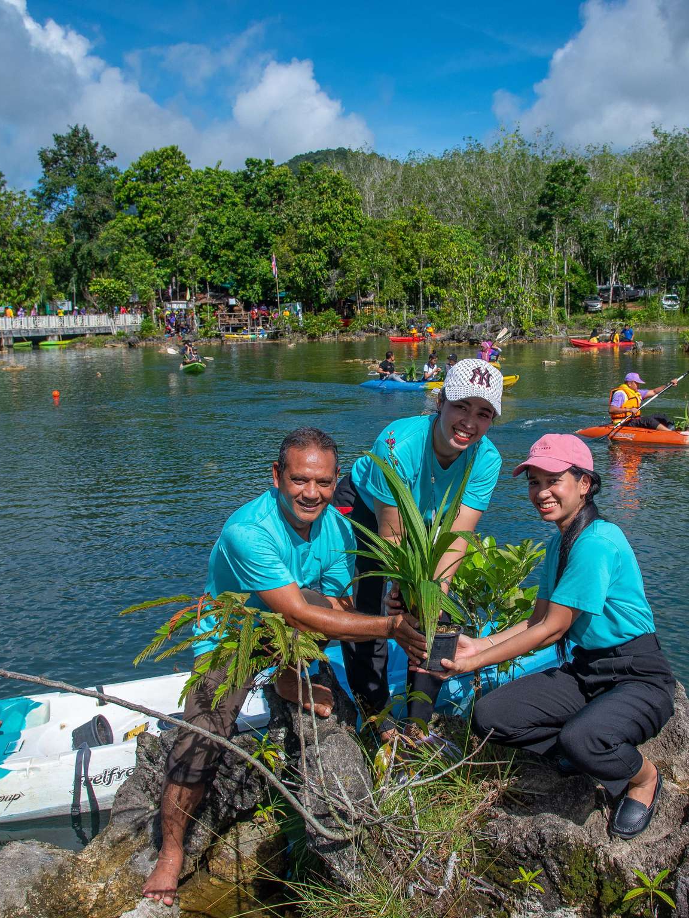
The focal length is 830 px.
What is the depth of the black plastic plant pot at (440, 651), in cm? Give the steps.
Opposite edges: (448, 625), (437, 672)
Real size ≈ 20.6 cm
Size in the image = √((448 − 437)² + (672 − 625)²) = 48 px
Distance = focal length × real size / size in the image = 830 × 20.6 / 48 = 356.2 cm
